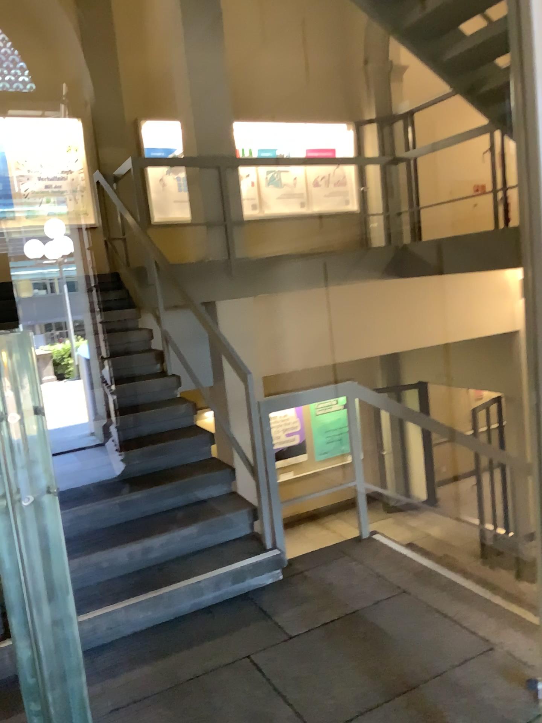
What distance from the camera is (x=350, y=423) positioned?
341cm

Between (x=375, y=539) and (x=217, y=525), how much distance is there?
0.92 meters

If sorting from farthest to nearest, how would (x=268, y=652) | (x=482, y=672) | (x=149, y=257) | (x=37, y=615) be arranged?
(x=149, y=257), (x=268, y=652), (x=482, y=672), (x=37, y=615)

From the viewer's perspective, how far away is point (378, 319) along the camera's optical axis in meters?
3.06

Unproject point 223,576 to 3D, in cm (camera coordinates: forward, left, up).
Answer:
(303, 24, -113)

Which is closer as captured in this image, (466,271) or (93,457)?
(466,271)

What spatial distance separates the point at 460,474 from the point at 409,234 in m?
1.14

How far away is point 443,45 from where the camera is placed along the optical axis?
2.53 metres

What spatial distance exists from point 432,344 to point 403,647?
1.32 metres

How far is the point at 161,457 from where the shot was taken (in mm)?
3637

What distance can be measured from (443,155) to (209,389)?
1.90 m

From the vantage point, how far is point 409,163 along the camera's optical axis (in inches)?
111

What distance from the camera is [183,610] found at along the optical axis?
9.57 ft

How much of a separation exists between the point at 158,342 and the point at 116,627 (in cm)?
218

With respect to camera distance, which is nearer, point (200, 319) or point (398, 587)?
point (398, 587)

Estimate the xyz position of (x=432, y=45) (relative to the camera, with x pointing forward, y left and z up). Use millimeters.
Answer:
(2609, -707, 1343)

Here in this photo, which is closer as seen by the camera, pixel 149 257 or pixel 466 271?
pixel 466 271

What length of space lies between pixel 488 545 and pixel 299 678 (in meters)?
1.02

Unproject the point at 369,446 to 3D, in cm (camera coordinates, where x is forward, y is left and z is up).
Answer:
(341, -57, -53)

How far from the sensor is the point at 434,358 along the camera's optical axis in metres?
2.87

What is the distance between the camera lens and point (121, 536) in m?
3.18

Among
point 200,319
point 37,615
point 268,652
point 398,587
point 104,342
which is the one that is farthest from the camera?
point 104,342

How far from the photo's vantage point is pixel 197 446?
3.78 m
